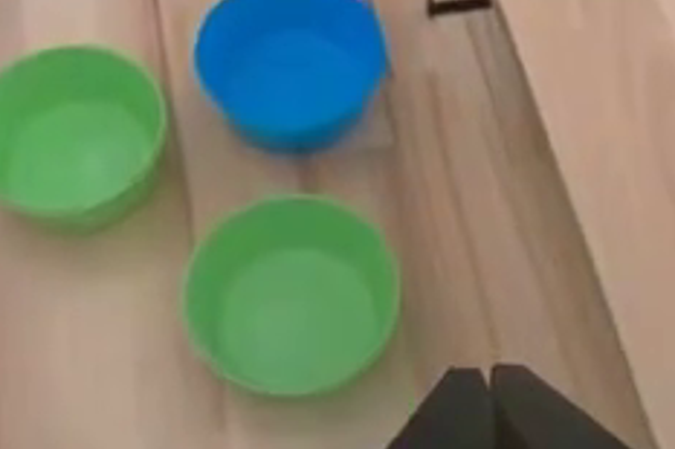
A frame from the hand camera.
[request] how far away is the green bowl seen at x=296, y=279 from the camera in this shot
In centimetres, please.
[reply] Close to 55.9 cm.
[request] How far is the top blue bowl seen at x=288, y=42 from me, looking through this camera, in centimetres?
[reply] I'd estimate 63.9 cm.
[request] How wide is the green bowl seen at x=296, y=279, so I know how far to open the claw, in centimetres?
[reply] My estimate is 11.9 cm.
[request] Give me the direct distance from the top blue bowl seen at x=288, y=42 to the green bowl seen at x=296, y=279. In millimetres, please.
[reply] About 179 mm.
